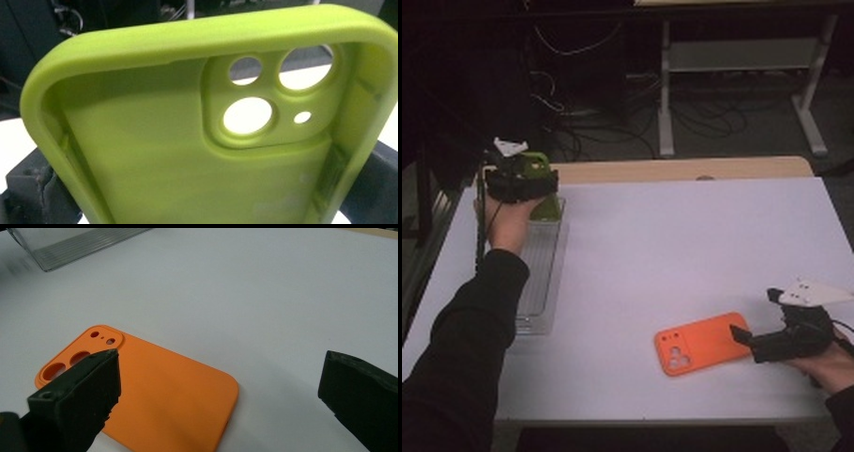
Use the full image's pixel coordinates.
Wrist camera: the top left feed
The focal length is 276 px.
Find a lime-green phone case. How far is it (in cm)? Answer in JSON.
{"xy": [218, 149], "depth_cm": 7.6}
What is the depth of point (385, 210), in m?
0.07
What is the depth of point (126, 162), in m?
0.07
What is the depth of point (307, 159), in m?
0.08
